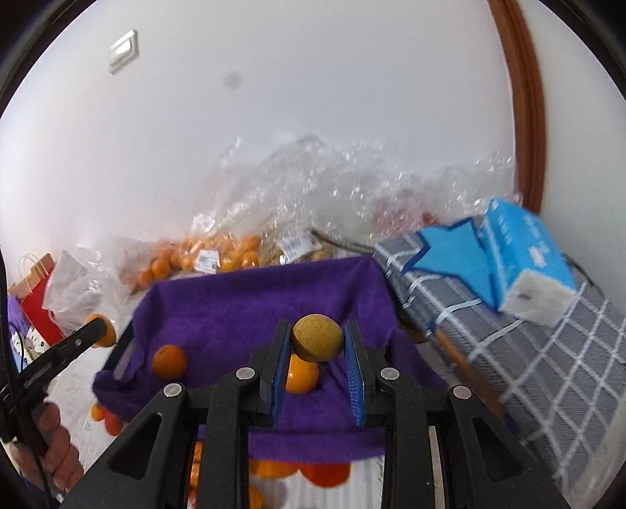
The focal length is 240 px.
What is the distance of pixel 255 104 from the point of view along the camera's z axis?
33.4 centimetres

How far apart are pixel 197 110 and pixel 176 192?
17.1cm

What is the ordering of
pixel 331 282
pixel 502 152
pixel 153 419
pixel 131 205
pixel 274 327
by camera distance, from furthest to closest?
pixel 131 205 > pixel 502 152 > pixel 331 282 > pixel 274 327 > pixel 153 419

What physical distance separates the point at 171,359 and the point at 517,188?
0.67 metres

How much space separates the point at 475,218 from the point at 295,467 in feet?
1.21

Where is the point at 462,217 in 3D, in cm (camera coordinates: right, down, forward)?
(22.9, -7.8, 32.6)

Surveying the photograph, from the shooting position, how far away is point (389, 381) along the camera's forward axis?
0.244ft

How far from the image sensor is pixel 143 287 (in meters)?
0.36

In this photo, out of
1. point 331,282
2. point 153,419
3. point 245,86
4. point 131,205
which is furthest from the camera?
point 131,205

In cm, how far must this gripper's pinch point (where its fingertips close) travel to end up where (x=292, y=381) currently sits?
7.5

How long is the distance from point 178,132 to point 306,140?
24.9cm

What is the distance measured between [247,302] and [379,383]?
0.25 metres

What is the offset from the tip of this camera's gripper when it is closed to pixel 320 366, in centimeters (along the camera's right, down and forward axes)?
(0.1, 5.3, 7.4)

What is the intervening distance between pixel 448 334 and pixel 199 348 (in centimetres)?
25.7

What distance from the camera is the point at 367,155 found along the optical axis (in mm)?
369

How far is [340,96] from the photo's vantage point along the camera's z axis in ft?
1.08

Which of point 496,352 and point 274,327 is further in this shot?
point 274,327

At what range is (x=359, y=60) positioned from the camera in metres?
0.29

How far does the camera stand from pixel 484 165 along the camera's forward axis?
0.36 meters

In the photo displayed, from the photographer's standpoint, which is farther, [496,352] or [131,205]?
[131,205]

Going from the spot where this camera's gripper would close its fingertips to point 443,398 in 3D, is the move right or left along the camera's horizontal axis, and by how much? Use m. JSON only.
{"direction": "right", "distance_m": 0.042}

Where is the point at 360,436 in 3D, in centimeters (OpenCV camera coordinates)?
(2.7, 10.6, 12.2)

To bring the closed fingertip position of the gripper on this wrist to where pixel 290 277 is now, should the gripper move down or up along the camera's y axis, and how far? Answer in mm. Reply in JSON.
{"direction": "up", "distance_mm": 23}

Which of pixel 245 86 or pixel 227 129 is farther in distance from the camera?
pixel 227 129

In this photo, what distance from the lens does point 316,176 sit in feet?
1.23

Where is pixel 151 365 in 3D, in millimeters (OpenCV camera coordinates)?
(-200, 120, 221)

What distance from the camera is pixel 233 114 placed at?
1.117ft
